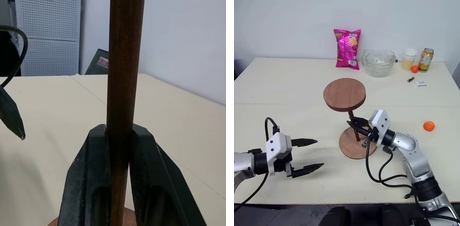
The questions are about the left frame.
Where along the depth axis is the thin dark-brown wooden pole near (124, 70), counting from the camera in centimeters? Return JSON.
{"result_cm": 7.3}

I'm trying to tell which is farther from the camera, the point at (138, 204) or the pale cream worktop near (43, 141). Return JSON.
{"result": "pale cream worktop near (43, 141)"}

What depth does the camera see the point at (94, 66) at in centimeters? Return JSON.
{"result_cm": 97.3}

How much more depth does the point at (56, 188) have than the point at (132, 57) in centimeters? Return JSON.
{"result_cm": 15.1}

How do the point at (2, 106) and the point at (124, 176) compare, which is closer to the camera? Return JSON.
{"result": "point at (124, 176)"}

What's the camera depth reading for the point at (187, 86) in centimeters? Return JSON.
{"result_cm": 70.1}

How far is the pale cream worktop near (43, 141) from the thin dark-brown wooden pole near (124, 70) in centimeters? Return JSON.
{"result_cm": 26.5}

